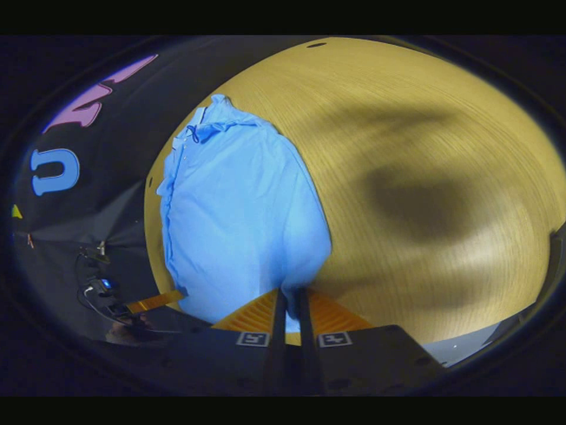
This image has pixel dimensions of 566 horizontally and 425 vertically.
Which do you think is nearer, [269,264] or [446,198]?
[446,198]

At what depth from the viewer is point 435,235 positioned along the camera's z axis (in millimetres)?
102

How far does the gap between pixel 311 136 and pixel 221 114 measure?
212 mm

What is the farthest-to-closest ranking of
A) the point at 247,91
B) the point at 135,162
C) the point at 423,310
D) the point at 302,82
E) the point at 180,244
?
the point at 135,162 > the point at 180,244 > the point at 247,91 > the point at 302,82 > the point at 423,310

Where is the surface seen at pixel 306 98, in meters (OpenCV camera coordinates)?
(0.026, -0.154, 0.184)

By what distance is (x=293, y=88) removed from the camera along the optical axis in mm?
198

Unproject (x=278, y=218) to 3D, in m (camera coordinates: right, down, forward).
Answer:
(-0.004, 0.006, 0.188)

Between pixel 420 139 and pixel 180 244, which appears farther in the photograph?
pixel 180 244

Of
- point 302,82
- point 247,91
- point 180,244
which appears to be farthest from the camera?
point 180,244

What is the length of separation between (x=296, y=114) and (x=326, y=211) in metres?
0.134

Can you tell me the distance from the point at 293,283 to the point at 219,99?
0.395m

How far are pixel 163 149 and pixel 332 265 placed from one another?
813 mm

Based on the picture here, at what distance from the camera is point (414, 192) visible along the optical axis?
0.380 feet

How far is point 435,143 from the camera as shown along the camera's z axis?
10.3 cm

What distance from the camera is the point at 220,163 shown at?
0.270 metres

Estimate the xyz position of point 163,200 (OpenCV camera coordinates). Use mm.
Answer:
(-306, -35, 410)

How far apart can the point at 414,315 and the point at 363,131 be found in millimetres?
184

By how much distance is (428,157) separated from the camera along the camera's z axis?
0.354ft

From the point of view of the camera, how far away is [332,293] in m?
0.149

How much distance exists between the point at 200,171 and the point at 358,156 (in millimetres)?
274

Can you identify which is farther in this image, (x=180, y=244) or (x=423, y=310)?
(x=180, y=244)

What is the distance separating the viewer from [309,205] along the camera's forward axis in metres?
0.167

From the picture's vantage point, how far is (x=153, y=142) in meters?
0.586
